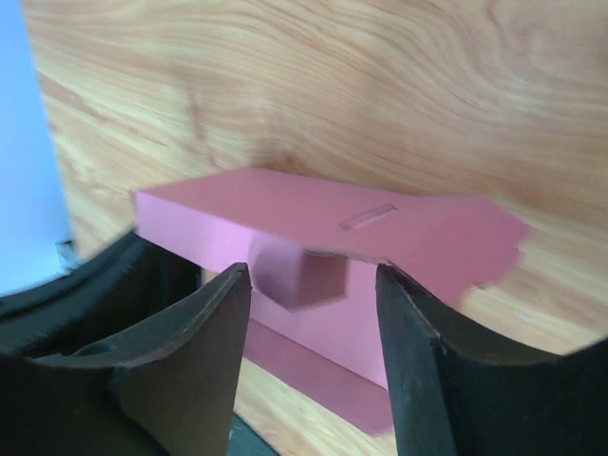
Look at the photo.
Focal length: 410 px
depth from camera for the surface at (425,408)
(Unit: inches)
3 in
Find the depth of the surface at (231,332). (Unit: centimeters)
12 cm
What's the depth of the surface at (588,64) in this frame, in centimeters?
13 cm
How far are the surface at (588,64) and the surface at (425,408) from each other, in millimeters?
123 mm
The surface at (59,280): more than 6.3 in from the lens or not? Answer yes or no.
Yes
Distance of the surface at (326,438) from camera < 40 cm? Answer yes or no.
Yes
